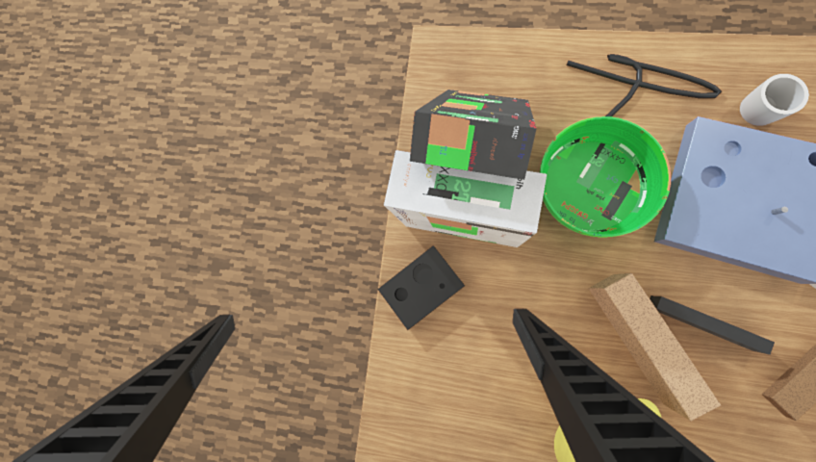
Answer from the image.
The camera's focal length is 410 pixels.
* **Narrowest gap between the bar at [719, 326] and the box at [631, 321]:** 1.0 centimetres
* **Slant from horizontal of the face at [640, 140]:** 81 degrees
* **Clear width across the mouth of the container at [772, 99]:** 3.5 centimetres
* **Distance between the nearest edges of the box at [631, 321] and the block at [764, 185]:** 5.7 centimetres
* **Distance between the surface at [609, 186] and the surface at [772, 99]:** 19.6 centimetres
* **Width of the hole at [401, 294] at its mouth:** 1.5 centimetres
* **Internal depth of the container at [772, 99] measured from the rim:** 3.4 centimetres
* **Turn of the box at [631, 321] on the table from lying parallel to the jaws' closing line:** 62 degrees
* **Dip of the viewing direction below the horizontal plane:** 79 degrees
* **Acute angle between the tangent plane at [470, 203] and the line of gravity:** 90 degrees
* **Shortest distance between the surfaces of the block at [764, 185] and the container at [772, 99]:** 1.6 centimetres
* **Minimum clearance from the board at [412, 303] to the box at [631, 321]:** 13.3 centimetres
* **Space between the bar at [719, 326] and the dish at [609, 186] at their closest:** 7.3 centimetres
